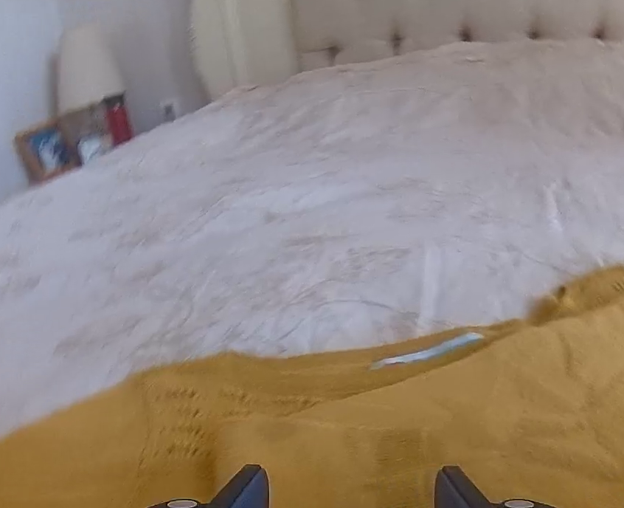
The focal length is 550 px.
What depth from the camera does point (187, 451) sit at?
0.23m

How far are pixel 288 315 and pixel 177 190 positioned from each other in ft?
1.26

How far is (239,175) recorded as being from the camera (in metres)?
0.69

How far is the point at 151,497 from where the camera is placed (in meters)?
0.20

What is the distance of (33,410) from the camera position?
0.27 m

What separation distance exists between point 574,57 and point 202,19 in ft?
3.18

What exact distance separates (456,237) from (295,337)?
0.570 feet

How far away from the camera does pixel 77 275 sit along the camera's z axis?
1.512 feet

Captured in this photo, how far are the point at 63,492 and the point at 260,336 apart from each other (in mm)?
143

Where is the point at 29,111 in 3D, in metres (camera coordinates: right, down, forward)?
(-0.883, -0.480, 1.536)

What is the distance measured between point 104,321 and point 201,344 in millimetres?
98

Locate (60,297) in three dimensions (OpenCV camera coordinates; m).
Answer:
(-0.210, 0.029, 0.424)

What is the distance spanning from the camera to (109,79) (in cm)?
149.5

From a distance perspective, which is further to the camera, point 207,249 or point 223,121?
point 223,121

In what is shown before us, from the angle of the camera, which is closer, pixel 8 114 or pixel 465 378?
pixel 465 378

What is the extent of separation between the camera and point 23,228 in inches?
23.68

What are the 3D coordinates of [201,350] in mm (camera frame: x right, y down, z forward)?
(-63, 53, 304)

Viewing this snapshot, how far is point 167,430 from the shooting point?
243mm

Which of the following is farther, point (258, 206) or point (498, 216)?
point (258, 206)

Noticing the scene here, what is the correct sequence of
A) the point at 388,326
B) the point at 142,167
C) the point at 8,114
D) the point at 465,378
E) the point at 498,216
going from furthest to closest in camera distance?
the point at 8,114 > the point at 142,167 > the point at 498,216 > the point at 388,326 > the point at 465,378

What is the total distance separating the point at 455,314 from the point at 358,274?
8.2 cm

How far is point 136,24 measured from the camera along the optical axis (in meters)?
1.55

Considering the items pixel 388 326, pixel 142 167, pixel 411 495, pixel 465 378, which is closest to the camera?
pixel 411 495
